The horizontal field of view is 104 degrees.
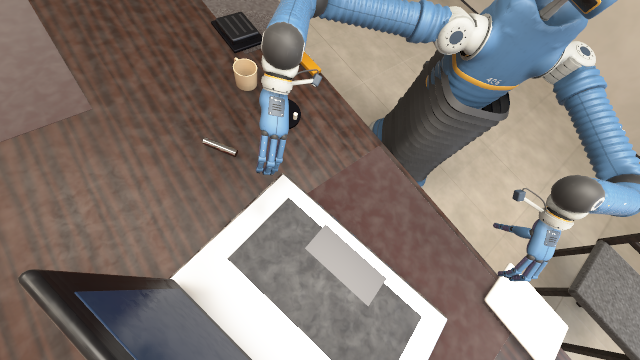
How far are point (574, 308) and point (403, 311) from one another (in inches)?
74.03

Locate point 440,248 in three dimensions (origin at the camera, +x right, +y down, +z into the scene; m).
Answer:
(0.445, 0.253, 0.931)

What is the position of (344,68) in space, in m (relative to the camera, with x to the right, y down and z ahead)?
(0.217, -0.988, 2.234)

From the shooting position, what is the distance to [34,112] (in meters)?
0.834

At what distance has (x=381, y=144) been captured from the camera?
1.062m

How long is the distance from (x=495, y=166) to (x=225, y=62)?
2.205m

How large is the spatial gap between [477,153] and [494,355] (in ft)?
5.699

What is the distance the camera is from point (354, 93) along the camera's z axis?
84.43 inches

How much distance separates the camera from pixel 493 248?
6.015 ft

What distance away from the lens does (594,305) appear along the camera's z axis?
1.306 meters

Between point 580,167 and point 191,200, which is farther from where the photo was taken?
point 580,167

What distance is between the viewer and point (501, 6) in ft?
2.744

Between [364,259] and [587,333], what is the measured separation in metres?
2.056

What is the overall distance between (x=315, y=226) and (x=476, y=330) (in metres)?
0.640

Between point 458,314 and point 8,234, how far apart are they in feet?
4.500

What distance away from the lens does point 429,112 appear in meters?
1.176

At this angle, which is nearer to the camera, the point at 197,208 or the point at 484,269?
the point at 197,208

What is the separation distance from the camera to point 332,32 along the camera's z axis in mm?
2383

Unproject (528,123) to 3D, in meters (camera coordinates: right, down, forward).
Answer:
(2.009, -0.545, 2.430)

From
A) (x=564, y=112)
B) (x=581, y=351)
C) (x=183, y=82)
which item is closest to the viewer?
(x=183, y=82)

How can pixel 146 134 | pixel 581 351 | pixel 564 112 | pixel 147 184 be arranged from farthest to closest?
pixel 564 112
pixel 581 351
pixel 146 134
pixel 147 184

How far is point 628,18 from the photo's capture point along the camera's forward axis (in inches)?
86.19
